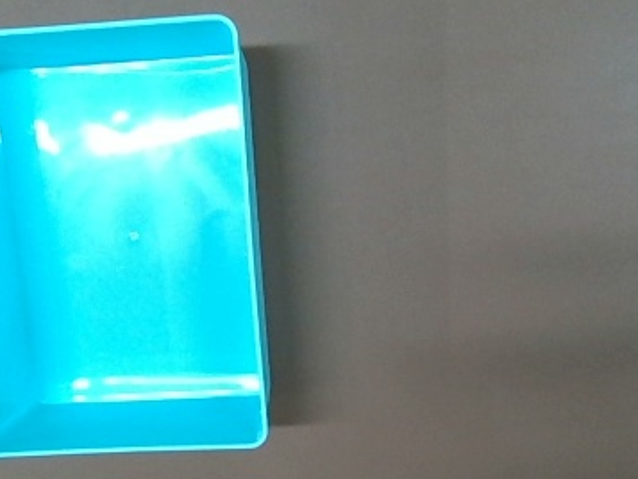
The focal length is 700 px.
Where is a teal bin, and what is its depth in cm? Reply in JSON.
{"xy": [86, 149], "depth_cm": 59.9}
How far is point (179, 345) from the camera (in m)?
0.633
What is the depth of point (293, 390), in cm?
63.8
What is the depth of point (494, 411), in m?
0.639
